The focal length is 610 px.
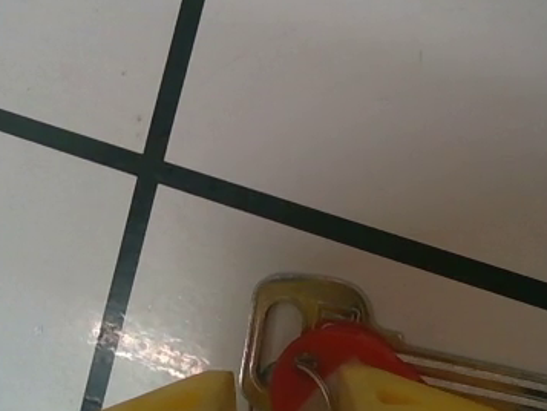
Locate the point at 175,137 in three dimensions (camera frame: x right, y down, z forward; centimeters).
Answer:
(-1.7, -1.2, 10.2)

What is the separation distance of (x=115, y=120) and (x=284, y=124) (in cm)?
3.0

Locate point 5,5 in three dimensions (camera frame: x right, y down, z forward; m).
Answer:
(-0.048, -0.036, 0.106)

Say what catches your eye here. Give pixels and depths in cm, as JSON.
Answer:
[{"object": "keys", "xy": [311, 364], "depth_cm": 9.9}, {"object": "silver key", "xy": [480, 379], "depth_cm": 9.4}]

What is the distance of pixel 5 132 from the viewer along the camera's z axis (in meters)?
0.11

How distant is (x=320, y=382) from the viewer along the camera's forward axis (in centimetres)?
9.9

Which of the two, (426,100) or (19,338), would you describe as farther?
(19,338)

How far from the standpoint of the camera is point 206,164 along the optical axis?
0.10m

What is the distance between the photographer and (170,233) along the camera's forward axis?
4.09 inches

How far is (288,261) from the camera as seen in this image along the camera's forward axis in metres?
0.10

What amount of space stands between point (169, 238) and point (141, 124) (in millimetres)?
20

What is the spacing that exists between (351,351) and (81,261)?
5.0 cm

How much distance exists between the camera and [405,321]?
0.316 ft

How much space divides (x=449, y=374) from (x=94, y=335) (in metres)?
0.06

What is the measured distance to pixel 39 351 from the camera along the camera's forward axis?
113 mm

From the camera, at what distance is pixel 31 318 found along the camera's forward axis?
112 mm
